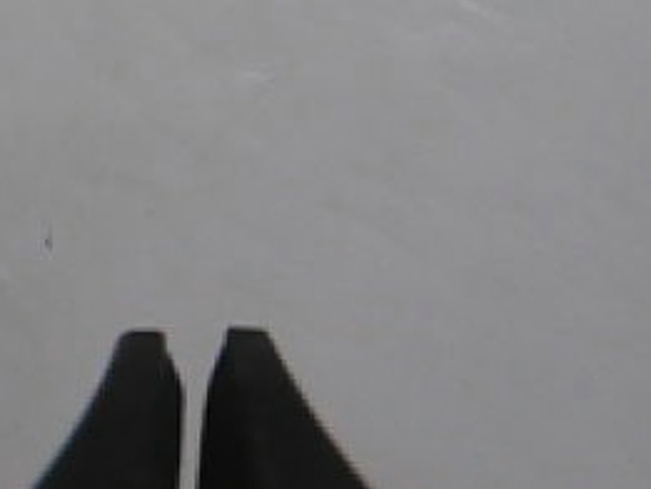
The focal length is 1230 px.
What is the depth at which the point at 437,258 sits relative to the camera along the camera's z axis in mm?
215

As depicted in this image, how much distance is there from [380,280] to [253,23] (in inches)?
1.97

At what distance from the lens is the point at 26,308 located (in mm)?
210

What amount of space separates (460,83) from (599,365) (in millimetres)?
52

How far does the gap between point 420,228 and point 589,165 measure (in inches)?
1.22

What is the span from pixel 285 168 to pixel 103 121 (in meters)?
0.033

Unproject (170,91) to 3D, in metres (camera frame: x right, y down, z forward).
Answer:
(-0.027, -0.027, 0.215)

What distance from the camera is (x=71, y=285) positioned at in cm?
21.1

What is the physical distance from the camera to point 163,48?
8.48 inches

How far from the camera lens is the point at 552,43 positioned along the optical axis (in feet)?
0.720

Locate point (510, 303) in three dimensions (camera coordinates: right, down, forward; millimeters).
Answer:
(31, 9, 215)

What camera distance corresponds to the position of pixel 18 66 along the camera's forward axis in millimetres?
213

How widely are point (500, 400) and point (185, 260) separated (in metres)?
0.057

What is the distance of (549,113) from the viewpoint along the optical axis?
21.8 cm

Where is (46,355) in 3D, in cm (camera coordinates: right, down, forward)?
(-4.7, 1.9, 21.0)

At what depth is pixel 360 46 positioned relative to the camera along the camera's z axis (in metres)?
0.217

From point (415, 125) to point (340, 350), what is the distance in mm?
41

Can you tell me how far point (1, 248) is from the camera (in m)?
0.211
